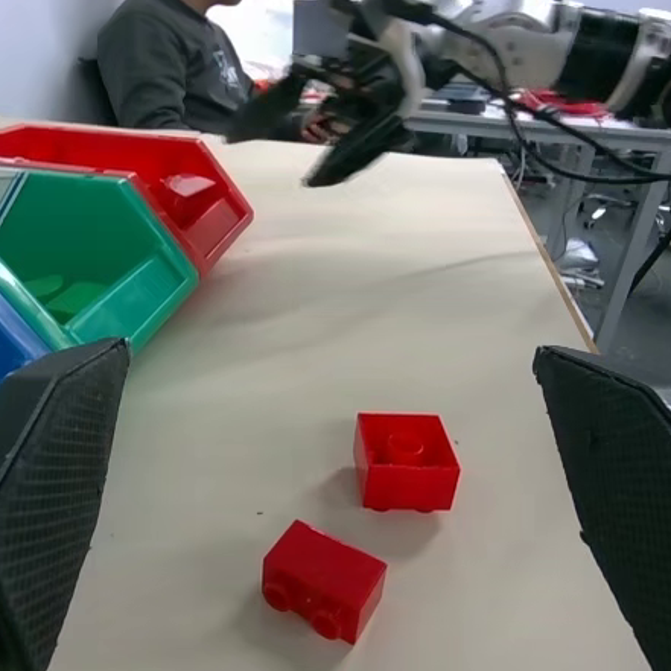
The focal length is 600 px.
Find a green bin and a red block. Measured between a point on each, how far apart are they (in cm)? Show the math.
Green bin: at (137, 280), depth ≈ 28.1 cm
Red block: at (317, 577), depth ≈ 17.0 cm
Difference in the image plane ≈ 12.2 cm
Depth difference = 28.1 - 17.0 = 11.1 cm
Distance = sqrt(difference in the image plane^2 + depth difference^2) = sqrt(12.2^2 + 11.1^2) = 16.5 cm
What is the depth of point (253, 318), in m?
0.339
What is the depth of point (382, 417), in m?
0.227
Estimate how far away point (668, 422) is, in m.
0.068
